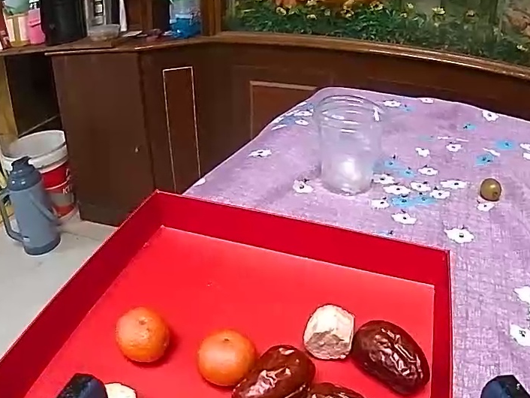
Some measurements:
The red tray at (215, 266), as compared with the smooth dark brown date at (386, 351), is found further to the left in the image.
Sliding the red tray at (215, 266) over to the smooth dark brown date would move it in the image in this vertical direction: down.
